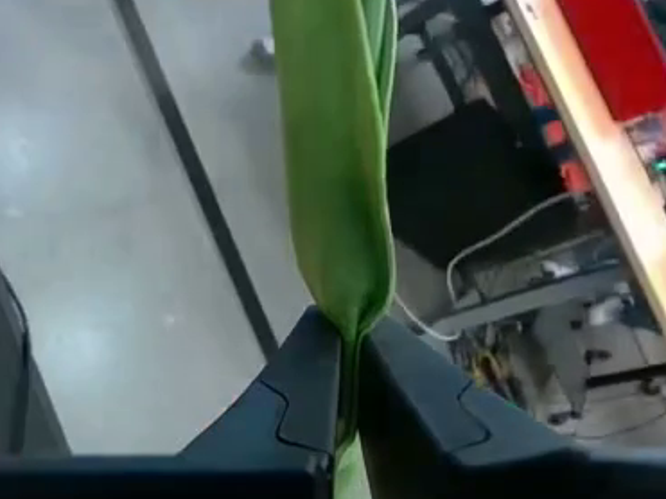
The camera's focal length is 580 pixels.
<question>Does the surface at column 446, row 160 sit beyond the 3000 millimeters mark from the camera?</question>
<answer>no</answer>
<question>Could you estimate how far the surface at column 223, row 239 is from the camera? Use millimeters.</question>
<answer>1650 millimeters</answer>
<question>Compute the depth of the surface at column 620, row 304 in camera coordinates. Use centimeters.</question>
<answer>327.2 centimeters</answer>
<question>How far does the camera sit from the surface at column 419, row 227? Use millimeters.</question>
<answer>2266 millimeters</answer>
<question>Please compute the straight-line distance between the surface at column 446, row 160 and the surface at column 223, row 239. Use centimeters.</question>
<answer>82.9 centimeters</answer>
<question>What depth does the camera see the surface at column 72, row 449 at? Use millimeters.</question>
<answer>1145 millimeters</answer>
